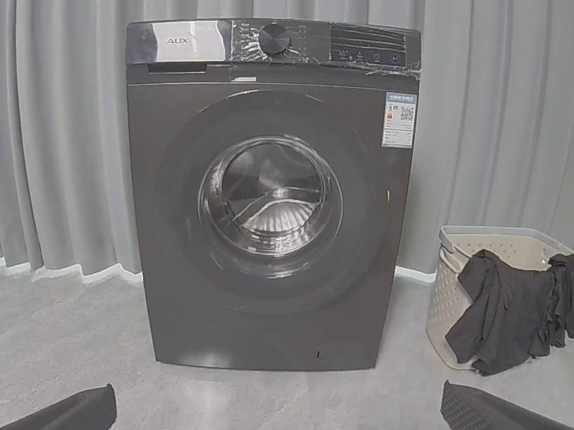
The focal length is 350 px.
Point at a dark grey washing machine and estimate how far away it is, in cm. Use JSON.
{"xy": [269, 132], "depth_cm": 68.9}
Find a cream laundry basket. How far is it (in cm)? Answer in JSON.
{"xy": [528, 250], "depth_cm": 98.2}
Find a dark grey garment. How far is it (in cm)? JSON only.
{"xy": [519, 314], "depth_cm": 74.5}
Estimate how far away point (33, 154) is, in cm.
117.0
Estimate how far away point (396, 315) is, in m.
1.153
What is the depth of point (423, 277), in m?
1.402
